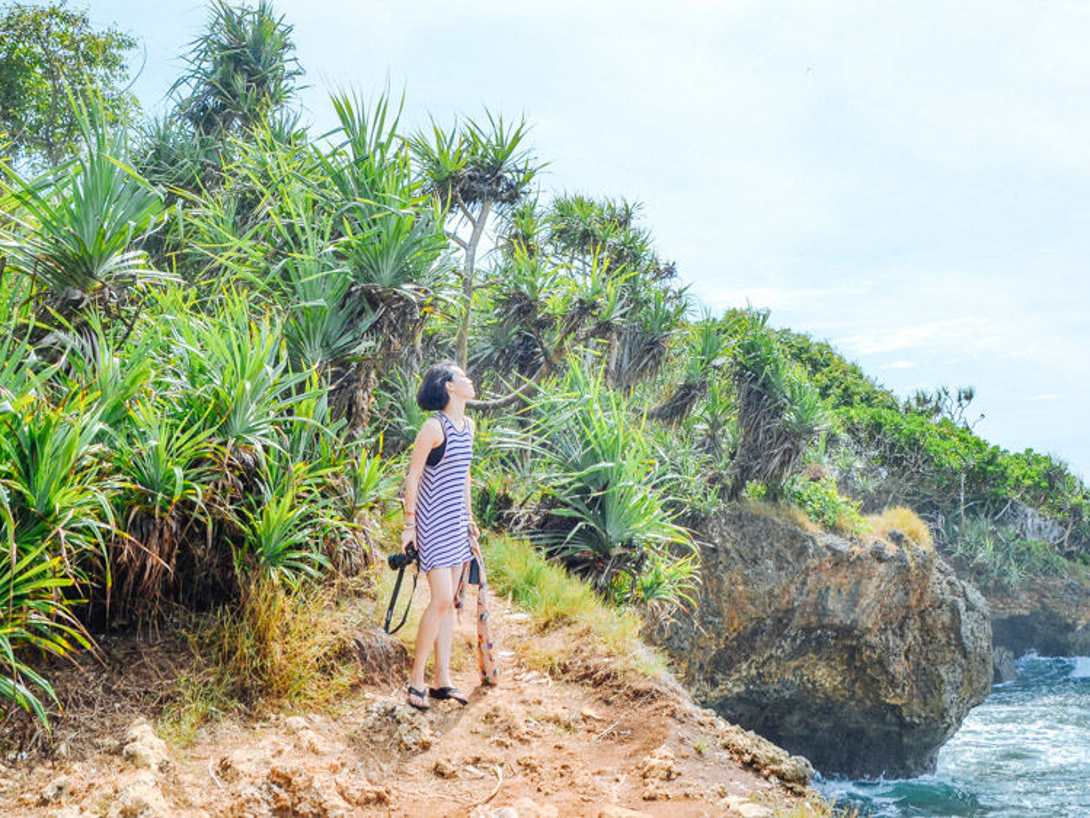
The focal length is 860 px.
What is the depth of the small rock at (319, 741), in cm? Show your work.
Edge pixels: (297, 732), (333, 752)
Real size ≈ 20.4 cm
Apparent size = sqrt((333 - 297)^2 + (752 - 732)^2) = 41 px
Depth = focal length * real size / apparent size = 860 * 20.4 / 41 = 427.9 cm
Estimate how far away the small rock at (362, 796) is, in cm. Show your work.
Edge pixels: (340, 794), (390, 794)
Real size ≈ 22.6 cm
Apparent size = 390 - 340 = 50 px
Depth = focal length * real size / apparent size = 860 * 22.6 / 50 = 388.7 cm
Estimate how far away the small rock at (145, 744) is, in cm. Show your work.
Edge pixels: (129, 726), (162, 767)
Real size ≈ 23.2 cm
Apparent size = sqrt((162 - 129)^2 + (767 - 726)^2) = 53 px
Depth = focal length * real size / apparent size = 860 * 23.2 / 53 = 376.5 cm
